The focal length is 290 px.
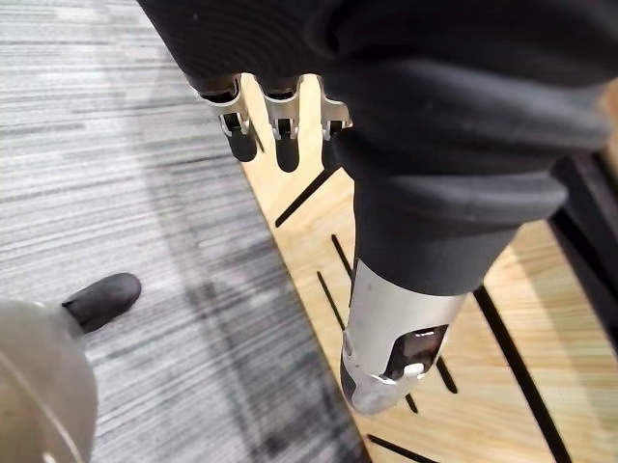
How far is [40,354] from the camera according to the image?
177 mm

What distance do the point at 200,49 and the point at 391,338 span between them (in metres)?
0.090

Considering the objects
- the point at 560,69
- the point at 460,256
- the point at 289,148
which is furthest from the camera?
the point at 289,148

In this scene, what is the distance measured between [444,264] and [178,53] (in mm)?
88

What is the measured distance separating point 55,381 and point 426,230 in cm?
22.4

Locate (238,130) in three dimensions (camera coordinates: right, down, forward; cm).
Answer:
(-4.0, -5.5, 14.6)

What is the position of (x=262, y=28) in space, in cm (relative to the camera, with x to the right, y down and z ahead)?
(-1.1, -4.4, 6.1)

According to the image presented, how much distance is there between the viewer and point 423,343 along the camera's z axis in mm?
77

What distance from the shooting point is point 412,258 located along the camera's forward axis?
6.4 cm

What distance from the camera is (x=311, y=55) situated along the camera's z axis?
63mm

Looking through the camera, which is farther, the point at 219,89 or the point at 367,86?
the point at 219,89

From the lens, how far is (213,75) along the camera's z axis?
90 mm

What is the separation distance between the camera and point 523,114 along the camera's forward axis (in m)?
0.046

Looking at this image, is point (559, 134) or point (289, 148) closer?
point (559, 134)

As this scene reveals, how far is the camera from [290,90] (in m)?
0.139

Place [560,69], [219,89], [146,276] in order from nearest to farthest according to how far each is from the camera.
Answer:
[560,69] → [219,89] → [146,276]

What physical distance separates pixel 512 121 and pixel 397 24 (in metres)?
0.024

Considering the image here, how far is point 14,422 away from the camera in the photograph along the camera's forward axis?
0.140m

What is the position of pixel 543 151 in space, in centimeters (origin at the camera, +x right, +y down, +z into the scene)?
(3.9, -1.5, 5.0)

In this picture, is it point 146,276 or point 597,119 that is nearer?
point 597,119

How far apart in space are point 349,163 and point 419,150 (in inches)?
0.60

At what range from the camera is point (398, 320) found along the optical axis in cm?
7.3

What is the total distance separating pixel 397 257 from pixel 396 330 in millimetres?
21
